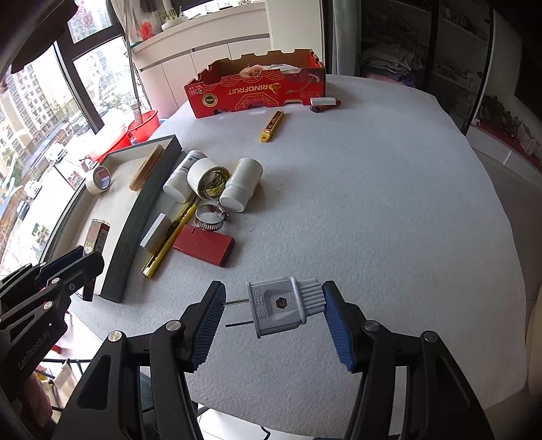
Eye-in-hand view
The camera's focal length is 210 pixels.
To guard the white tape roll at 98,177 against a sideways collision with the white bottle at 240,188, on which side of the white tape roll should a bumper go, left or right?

right

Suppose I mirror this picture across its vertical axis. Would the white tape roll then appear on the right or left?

right

